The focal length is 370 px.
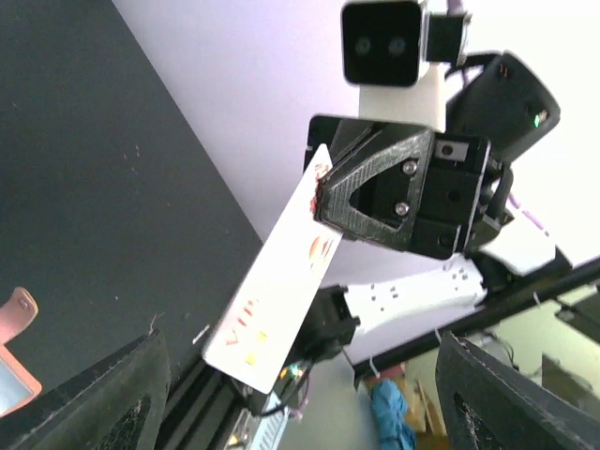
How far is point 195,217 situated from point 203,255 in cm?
6.8

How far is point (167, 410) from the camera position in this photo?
0.351 meters

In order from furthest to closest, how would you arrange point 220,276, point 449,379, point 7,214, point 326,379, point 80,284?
point 326,379 > point 220,276 > point 80,284 > point 7,214 > point 449,379

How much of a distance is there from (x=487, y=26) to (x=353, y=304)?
0.558 metres

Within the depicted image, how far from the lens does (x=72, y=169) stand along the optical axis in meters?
0.395

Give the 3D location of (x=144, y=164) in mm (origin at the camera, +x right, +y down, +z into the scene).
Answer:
(-222, -90, 521)

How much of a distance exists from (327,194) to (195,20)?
2.542 ft

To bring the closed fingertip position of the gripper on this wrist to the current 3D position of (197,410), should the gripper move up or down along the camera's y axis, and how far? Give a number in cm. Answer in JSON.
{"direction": "down", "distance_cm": 15.6}

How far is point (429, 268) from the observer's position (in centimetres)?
78.3

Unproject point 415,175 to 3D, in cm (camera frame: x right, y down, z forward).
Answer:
(5.6, -2.5, 17.9)

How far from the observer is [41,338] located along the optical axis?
0.280m

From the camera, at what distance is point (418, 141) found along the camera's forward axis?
0.563 feet

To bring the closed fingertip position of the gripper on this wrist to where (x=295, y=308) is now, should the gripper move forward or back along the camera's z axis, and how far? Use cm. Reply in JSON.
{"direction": "forward", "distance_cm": 4.6}

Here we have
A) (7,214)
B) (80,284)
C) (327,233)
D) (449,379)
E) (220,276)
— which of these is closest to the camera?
(449,379)

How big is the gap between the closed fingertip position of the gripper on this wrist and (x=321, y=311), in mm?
383

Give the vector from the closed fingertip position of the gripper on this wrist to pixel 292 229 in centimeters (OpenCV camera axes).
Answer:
(-0.4, -3.3, 3.4)

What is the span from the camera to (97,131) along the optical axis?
465 millimetres

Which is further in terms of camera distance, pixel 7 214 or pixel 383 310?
pixel 383 310

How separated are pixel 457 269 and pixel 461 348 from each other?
1.551 ft

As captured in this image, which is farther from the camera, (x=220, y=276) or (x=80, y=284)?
(x=220, y=276)

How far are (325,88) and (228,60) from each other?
21.2cm

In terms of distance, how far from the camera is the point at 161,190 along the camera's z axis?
527 mm

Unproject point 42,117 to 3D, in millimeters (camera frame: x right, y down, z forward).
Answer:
(-280, -119, 394)

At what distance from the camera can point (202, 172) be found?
67.3 centimetres

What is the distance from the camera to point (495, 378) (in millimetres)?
68

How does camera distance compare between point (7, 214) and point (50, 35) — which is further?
point (50, 35)

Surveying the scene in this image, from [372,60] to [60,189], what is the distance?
13.15 inches
